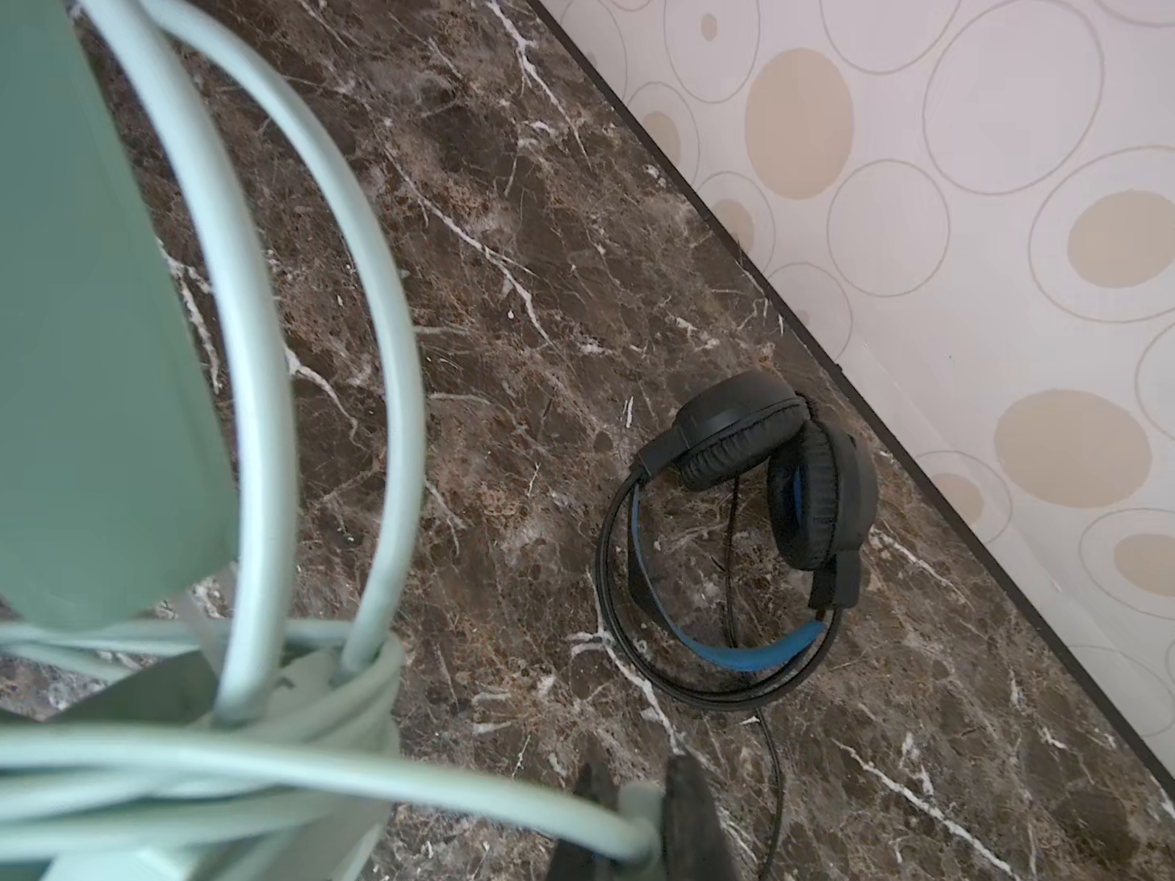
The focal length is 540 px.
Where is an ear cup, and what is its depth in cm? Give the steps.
Position in the image: (801, 469)
Edges: (798, 434), (809, 569)
Size in pixels = sqrt((809 - 798)**2 + (569 - 434)**2) = 135 px
True size ~ 9.0 cm
Distance = focal length * true size / size in pixels = 540 * 9.0 / 135 = 36.0 cm
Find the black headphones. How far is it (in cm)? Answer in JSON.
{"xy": [748, 421], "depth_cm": 35.2}
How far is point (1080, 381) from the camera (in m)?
0.41
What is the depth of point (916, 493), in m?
0.50
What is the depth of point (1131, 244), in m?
0.34
